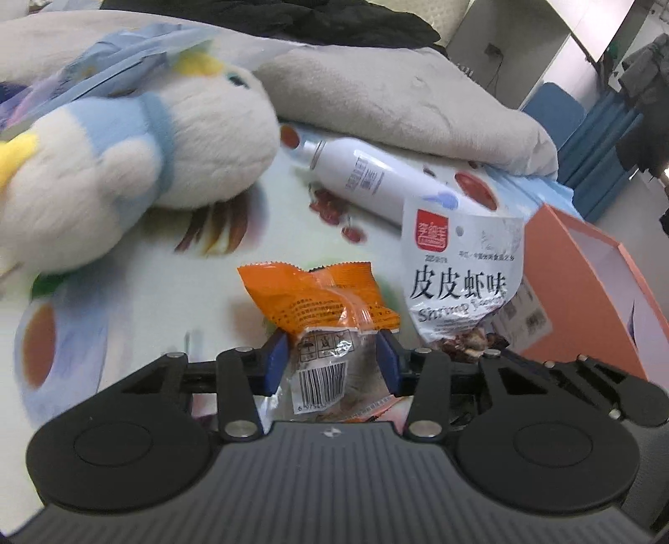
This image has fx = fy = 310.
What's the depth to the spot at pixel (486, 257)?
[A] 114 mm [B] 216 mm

B

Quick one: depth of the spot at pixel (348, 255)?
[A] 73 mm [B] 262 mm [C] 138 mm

B

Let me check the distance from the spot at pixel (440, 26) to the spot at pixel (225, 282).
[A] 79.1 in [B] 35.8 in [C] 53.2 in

A

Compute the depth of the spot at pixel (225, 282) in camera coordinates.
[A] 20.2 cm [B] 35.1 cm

A

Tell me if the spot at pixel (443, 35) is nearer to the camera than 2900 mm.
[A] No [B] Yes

B

